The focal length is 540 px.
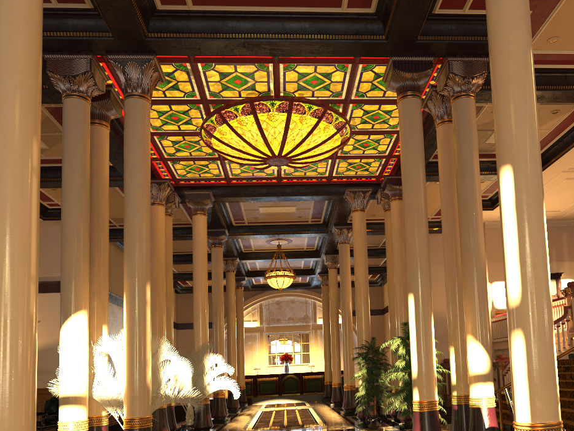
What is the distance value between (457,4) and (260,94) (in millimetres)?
3560

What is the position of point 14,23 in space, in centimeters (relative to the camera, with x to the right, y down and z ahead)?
(-202, -138, 454)

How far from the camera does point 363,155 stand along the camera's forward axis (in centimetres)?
1244

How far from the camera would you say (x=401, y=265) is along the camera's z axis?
1236cm

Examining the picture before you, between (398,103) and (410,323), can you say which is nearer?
(410,323)

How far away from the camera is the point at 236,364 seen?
19821mm

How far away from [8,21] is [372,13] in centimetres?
479

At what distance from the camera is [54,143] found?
460 inches

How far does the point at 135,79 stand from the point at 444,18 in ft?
14.3

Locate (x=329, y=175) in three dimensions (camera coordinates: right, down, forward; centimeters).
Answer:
(104, -95, 1350)

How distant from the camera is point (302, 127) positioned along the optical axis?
33.7ft

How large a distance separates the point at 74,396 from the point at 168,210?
7028 millimetres

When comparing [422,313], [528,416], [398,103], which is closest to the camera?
[528,416]

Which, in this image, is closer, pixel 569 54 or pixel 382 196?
pixel 569 54

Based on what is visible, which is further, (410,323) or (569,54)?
(569,54)

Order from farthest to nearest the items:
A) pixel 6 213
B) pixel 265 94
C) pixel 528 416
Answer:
pixel 265 94 → pixel 6 213 → pixel 528 416

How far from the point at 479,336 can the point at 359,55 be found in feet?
14.5

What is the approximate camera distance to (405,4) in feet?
23.6

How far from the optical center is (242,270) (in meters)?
23.6

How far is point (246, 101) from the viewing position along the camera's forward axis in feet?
32.5

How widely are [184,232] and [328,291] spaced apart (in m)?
9.11

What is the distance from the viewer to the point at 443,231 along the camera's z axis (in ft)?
28.3

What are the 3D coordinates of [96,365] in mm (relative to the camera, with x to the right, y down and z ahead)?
(-2667, 2110, 7611)
